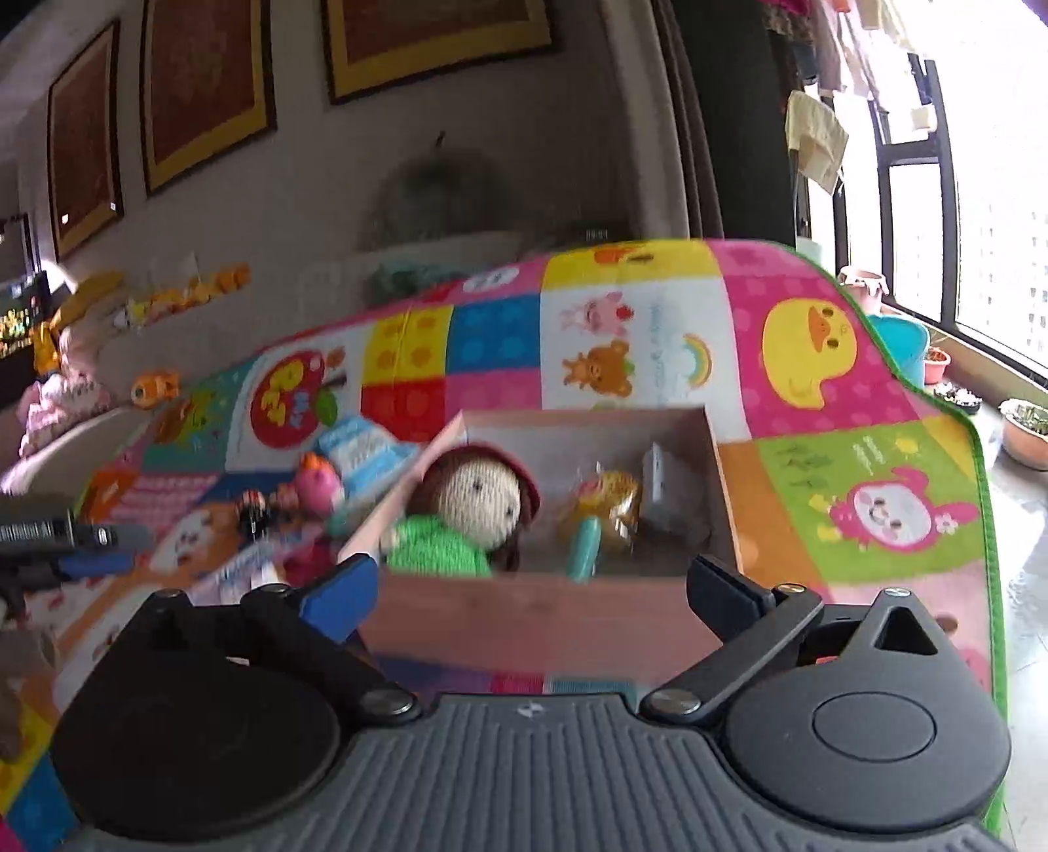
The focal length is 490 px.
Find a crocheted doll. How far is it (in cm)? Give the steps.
Location: (471, 507)
Edge pixels: (411, 497), (518, 535)
Span in pixels = √((518 − 411)² + (535 − 497)²) = 114 px
Actual span ≈ 7.2 cm
Depth = focal length × actual span / span in pixels = 490 × 7.2 / 114 = 30.9 cm
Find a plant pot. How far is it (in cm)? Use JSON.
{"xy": [936, 365], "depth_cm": 166.9}
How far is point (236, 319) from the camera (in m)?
1.24
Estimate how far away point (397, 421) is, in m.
0.50
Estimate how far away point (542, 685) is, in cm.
22.8
